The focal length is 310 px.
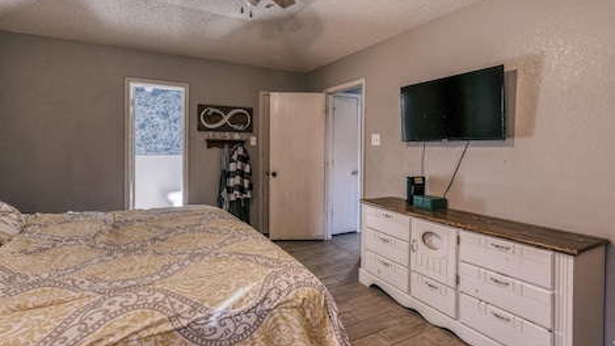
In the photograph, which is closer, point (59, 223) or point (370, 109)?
point (59, 223)

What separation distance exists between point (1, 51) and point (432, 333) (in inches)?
178

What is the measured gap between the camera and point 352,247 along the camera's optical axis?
12.8 feet

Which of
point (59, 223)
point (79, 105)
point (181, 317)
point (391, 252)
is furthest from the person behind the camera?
point (79, 105)

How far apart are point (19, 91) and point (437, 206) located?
4.11 meters

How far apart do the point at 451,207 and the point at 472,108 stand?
2.71ft

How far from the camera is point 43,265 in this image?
51.2 inches

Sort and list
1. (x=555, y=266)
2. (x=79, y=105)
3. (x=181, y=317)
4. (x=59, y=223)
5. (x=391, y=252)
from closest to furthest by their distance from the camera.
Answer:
(x=181, y=317) < (x=555, y=266) < (x=59, y=223) < (x=391, y=252) < (x=79, y=105)

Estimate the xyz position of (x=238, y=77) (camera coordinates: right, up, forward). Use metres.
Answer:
(-0.94, 1.28, 3.96)

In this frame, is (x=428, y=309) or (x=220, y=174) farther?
(x=220, y=174)

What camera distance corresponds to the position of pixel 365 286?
281 cm

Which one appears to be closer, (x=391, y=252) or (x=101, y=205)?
(x=391, y=252)

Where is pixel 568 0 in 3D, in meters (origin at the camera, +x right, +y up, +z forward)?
(1.57, 1.05, 1.86)

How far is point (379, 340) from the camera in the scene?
6.73ft

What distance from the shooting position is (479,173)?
2.38 metres

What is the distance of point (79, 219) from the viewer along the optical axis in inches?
80.7

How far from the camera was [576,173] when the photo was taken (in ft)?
6.22

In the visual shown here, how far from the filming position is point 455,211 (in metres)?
2.50

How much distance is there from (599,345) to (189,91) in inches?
160

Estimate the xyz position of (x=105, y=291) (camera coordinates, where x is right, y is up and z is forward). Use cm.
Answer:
(-72, -42, 107)

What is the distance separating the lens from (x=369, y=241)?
2814 millimetres

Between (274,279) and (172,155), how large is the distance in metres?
3.13

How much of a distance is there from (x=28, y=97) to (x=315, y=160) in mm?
3218
